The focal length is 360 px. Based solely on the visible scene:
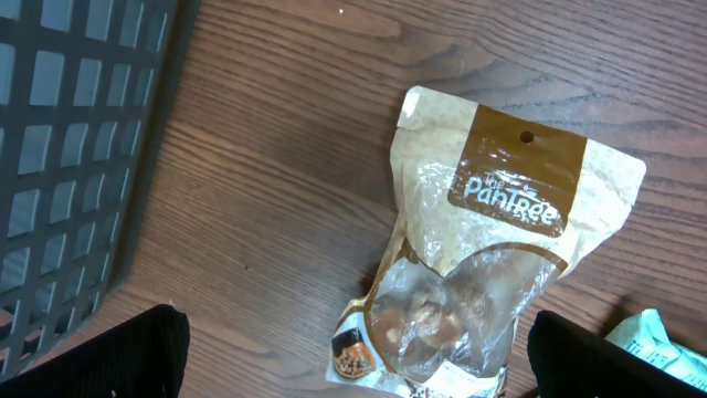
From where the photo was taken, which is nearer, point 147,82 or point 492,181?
point 492,181

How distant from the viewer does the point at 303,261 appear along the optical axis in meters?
0.29

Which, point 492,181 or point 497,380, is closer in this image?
point 492,181

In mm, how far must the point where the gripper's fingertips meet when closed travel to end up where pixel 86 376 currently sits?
57

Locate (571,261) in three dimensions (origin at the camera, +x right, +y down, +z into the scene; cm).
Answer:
(13.0, 3.7, 21.4)

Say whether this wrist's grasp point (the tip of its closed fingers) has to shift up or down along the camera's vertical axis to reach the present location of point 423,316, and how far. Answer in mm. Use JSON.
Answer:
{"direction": "down", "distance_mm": 46}

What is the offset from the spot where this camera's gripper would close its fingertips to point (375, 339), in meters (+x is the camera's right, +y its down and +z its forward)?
(0.015, 0.067, 0.164)

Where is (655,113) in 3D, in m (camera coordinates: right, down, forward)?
(0.190, -0.055, 0.224)

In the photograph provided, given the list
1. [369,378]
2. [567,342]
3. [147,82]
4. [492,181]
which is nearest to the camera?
[567,342]

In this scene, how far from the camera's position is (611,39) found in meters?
0.22

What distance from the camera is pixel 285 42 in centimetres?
26.2

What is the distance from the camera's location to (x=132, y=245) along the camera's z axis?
0.32 metres

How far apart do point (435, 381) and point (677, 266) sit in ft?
0.59

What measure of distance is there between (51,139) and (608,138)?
1.060 feet

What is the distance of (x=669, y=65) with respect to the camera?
0.716 ft

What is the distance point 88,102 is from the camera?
7.60 inches

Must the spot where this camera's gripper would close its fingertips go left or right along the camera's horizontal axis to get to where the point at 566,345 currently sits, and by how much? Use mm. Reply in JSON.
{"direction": "right", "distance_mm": 48}

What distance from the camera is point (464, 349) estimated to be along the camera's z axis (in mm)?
231

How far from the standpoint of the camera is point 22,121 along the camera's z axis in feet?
0.53

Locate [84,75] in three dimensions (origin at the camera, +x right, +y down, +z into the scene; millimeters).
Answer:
(-140, -64, 183)

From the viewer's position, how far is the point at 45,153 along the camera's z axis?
0.18 meters

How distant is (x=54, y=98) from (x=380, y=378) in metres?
0.26

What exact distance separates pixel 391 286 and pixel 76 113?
0.22 metres

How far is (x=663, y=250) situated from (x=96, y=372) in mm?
308

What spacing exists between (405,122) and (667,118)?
165mm

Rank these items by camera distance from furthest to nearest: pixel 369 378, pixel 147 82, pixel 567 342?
pixel 369 378 > pixel 147 82 > pixel 567 342

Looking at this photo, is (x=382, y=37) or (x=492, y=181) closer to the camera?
(x=492, y=181)
